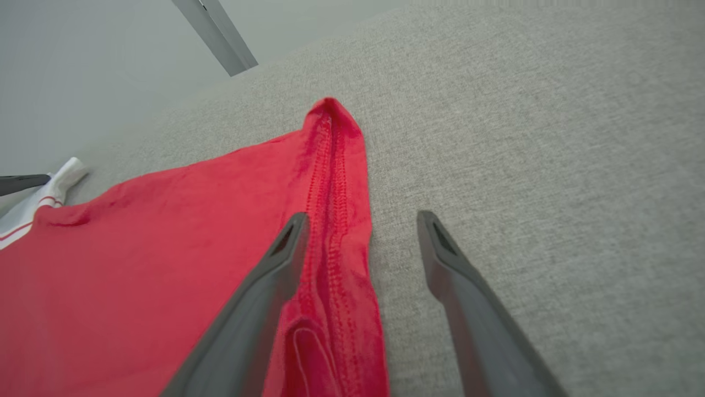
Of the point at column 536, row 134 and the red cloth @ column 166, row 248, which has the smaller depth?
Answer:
the point at column 536, row 134
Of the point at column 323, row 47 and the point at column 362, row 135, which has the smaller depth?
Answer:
the point at column 362, row 135
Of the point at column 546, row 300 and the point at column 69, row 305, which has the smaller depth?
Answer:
the point at column 546, row 300
